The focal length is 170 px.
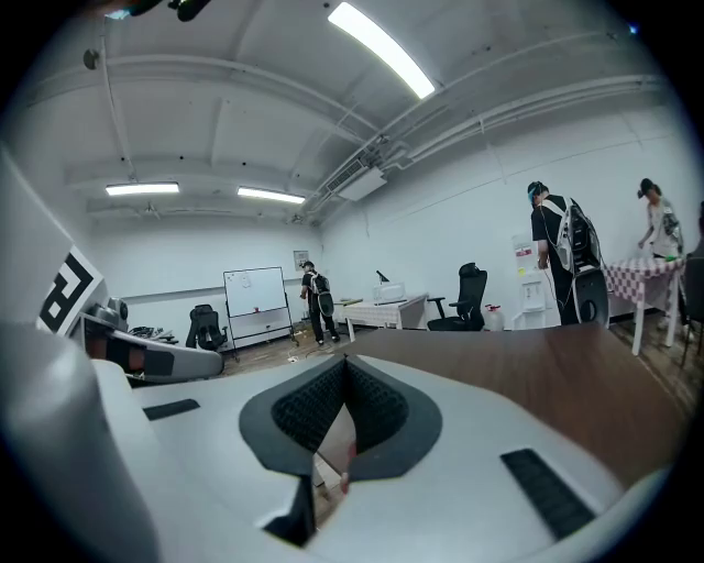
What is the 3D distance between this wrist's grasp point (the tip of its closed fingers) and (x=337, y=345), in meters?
3.016

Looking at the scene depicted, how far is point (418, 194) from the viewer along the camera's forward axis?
245.1 centimetres

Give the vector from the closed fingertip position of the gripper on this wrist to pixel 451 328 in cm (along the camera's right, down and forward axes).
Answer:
(110.5, 51.2, 142.2)

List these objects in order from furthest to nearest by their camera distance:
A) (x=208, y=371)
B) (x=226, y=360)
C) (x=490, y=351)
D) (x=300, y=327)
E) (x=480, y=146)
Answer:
(x=300, y=327), (x=226, y=360), (x=480, y=146), (x=490, y=351), (x=208, y=371)

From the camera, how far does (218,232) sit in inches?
114.58

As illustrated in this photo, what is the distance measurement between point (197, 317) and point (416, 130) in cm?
449.3

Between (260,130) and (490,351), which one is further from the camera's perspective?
(260,130)

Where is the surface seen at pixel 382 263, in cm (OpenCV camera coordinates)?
(67.6, -21.3, 311.9)

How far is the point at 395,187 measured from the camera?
2762 mm

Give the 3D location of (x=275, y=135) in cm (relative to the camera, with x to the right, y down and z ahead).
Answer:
(-103.9, -202.8, 189.4)

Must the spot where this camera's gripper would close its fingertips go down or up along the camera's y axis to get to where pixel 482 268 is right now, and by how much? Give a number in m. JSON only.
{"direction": "up", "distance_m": 0.127}

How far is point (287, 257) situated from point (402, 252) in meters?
2.651

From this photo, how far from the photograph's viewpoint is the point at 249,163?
88.57 inches

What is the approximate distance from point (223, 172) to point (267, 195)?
33.88 inches

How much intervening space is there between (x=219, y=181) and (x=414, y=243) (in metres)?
3.375

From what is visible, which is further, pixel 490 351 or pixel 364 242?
pixel 364 242

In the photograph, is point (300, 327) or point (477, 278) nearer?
point (477, 278)

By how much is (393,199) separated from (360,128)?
1.333 m

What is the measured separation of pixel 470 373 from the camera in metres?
0.392

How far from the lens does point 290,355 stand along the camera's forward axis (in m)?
2.579

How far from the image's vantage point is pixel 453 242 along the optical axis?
2.117m

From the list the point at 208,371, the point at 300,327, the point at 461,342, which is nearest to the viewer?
the point at 208,371

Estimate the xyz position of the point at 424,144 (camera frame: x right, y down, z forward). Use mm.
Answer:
(1017, -1712, 1739)

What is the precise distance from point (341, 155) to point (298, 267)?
2.687 meters

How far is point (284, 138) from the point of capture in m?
1.975

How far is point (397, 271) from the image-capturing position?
2.873 m

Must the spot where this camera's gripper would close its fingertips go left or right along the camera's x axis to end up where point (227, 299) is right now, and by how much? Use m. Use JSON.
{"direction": "left", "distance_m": 2.165}
